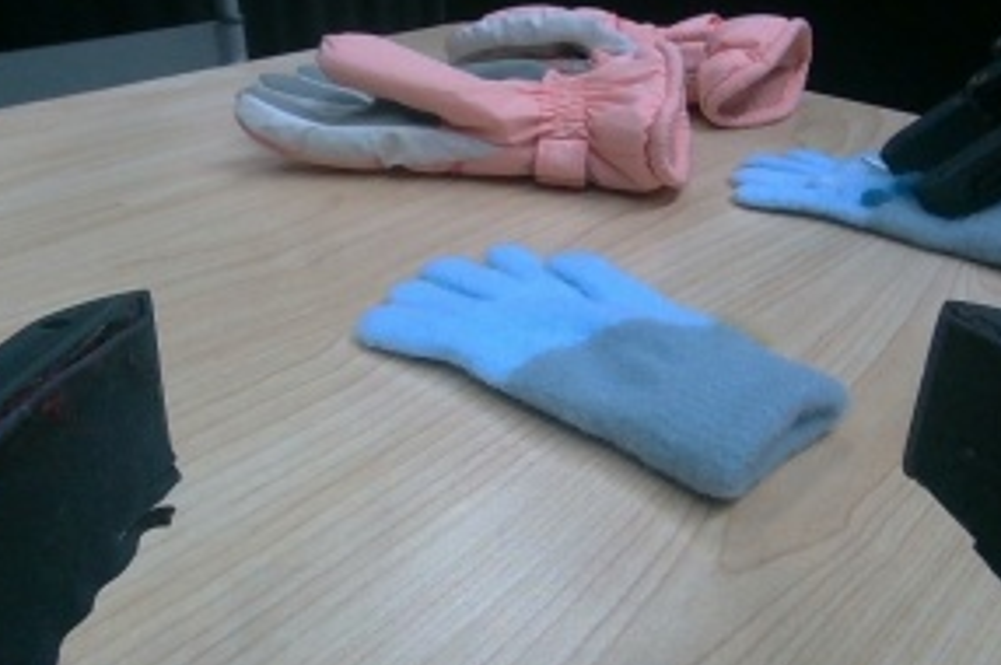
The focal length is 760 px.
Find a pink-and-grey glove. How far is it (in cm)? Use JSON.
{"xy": [582, 127], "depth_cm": 32.4}
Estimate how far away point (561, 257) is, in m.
0.257
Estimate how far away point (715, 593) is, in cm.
15.8
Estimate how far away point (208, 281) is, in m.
0.271
